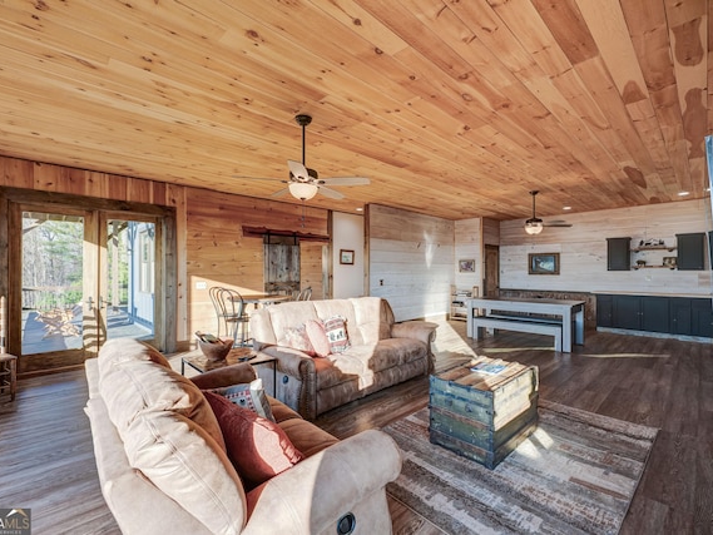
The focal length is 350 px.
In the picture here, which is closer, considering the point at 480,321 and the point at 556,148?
the point at 556,148

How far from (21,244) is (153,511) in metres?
5.22

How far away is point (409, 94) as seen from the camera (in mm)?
2748

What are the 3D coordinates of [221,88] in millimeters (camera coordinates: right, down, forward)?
(-1034, -1364, 2650)

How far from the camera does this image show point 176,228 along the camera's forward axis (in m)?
5.67

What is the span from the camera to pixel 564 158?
171 inches

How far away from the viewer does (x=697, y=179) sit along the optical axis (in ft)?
17.9

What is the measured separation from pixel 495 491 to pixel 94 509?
7.84ft

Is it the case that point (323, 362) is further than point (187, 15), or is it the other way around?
point (323, 362)

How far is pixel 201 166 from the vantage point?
15.4 feet

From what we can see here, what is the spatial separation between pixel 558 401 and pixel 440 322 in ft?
17.7

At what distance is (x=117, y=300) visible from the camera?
5.30 metres

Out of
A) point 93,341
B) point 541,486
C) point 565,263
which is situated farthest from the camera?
point 565,263

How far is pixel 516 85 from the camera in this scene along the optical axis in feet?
8.64

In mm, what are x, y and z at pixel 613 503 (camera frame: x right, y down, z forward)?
(1519, 1396, 2096)

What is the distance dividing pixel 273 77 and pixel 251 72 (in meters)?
0.16

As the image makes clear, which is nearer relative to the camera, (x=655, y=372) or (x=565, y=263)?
(x=655, y=372)

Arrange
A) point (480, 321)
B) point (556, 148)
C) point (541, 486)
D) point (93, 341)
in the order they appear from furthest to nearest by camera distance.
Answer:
point (480, 321), point (93, 341), point (556, 148), point (541, 486)

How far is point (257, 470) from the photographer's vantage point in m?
1.34

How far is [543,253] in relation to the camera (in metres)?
9.04

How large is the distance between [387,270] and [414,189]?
240 cm

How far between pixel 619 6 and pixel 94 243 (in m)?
6.10

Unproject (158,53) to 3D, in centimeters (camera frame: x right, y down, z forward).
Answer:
(-126, -136, 221)
